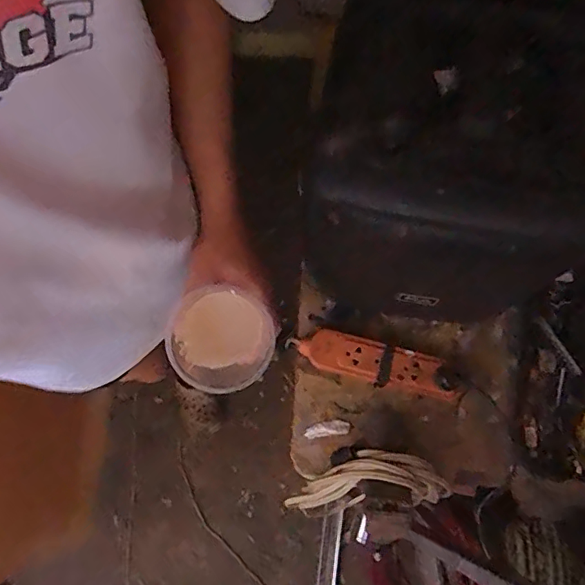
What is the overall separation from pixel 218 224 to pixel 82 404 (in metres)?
0.979

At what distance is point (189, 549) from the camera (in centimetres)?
121.5

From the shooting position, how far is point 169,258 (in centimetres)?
47.7

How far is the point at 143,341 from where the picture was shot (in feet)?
1.935

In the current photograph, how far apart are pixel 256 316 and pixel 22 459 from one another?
0.937m

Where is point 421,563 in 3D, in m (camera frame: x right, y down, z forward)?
(0.257, 0.541, 0.991)

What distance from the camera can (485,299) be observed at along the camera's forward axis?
69.4 centimetres

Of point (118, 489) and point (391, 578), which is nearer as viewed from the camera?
point (391, 578)

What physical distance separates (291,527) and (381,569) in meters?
0.252

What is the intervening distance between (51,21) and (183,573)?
1.274m

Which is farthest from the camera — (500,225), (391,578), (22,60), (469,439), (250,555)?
(250,555)

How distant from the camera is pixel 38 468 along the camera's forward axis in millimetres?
1181

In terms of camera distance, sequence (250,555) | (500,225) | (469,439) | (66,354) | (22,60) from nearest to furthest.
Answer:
1. (22,60)
2. (500,225)
3. (66,354)
4. (469,439)
5. (250,555)

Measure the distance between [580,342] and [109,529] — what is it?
117.1cm

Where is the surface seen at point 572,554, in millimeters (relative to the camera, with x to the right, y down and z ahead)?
(387, 362, 686)

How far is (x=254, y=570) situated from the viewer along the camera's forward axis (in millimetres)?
1215

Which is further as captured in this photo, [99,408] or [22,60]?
[99,408]

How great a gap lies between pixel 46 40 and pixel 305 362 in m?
0.517

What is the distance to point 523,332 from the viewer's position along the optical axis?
667 millimetres

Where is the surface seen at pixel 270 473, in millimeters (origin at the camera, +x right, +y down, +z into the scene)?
(-56, 468, 1279)

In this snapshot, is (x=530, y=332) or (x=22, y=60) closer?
(x=22, y=60)

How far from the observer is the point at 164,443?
1296 mm

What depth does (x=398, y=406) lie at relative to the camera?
2.165 ft
